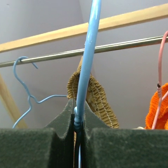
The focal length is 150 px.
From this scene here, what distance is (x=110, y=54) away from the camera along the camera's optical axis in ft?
2.202

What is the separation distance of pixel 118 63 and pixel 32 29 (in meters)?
0.369

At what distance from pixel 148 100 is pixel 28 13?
0.558 m

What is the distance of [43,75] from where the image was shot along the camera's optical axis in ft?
1.959

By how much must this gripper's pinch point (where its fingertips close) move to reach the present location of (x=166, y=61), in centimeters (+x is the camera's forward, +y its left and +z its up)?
(37.0, -28.5, 9.5)

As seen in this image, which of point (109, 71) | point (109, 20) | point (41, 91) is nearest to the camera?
point (109, 20)

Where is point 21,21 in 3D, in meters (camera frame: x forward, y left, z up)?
(0.510, 0.214, 0.213)

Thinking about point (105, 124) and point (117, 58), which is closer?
point (105, 124)

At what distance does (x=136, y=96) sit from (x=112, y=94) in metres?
0.133

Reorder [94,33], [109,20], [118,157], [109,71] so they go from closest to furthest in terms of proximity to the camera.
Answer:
[118,157]
[94,33]
[109,20]
[109,71]

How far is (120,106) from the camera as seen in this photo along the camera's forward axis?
0.745 m

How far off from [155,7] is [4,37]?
0.460 metres

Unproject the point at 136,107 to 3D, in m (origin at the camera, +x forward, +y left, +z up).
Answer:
(0.677, -0.229, -0.103)

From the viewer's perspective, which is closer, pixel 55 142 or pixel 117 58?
pixel 55 142

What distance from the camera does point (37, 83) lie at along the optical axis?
584 mm

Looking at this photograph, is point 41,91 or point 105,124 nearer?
point 105,124

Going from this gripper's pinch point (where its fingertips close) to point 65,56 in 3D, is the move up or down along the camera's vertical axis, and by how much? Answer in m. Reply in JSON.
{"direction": "up", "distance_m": 0.062}

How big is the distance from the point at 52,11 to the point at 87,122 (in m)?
0.594

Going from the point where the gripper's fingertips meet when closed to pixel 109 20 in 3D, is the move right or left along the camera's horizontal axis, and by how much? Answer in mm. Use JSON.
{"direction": "right", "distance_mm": 40}

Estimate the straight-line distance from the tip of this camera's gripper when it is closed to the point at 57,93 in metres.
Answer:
0.513

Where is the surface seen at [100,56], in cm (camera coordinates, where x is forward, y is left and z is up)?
(71.7, -7.7, 12.6)

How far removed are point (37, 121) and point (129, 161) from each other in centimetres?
62.2

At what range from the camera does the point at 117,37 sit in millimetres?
636

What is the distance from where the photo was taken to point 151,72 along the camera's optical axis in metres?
0.564

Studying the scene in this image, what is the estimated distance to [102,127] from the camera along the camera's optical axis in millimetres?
81

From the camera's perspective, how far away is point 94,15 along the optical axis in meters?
0.080

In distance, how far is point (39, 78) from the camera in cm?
58.6
